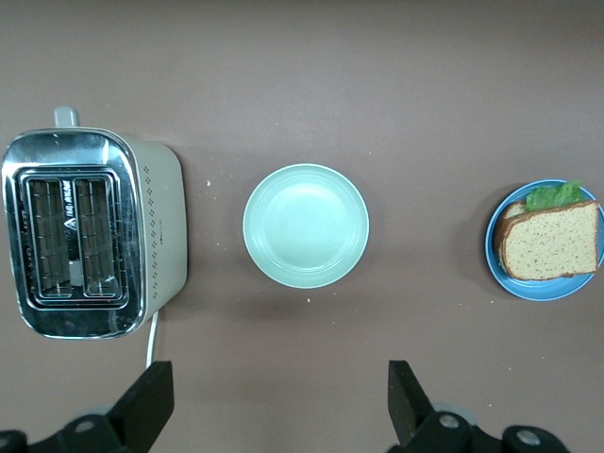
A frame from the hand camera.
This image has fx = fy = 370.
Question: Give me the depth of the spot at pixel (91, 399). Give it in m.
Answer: Roughly 0.640 meters

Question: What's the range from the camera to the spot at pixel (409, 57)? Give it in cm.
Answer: Roughly 56.2 centimeters

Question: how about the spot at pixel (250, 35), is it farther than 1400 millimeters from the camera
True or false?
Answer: False

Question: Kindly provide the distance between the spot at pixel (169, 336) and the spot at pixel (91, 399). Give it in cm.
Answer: Roughly 18.7 centimeters

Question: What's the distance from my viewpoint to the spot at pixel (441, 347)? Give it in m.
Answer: Roughly 0.629 meters

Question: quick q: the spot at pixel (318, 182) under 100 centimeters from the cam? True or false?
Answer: True

